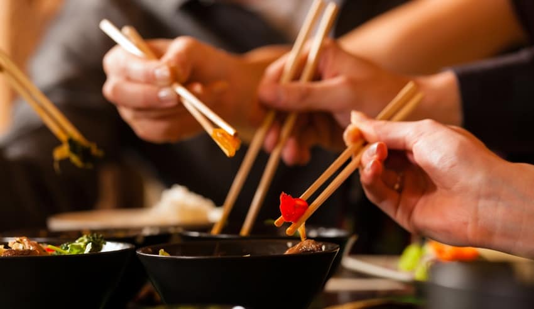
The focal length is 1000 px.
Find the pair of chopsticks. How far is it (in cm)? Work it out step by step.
Position in the image: (359, 149)
Edges: (286, 232), (416, 87)
Apparent span = √((416 − 286)² + (232 − 87)²) = 195 px
Physical span ≈ 18.7 cm
Distance = focal length × physical span / apparent span = 1000 × 18.7 / 195 = 95.9 cm
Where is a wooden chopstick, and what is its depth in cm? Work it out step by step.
Position in the image: (348, 169)
Edges: (287, 233), (420, 94)
Apparent span = √((420 − 287)² + (233 − 94)²) = 192 px
Physical span ≈ 17.5 cm
Distance = focal length × physical span / apparent span = 1000 × 17.5 / 192 = 91.1 cm
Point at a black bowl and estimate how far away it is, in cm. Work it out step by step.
Position in the image: (281, 235)
Edges: (178, 232), (347, 241)
Apparent span = √((347 − 178)² + (241 − 232)²) = 169 px
Physical span ≈ 16.3 cm
Distance = focal length × physical span / apparent span = 1000 × 16.3 / 169 = 96.4 cm
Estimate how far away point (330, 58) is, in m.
1.179
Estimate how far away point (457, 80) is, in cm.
128.8
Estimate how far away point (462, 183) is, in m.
0.930
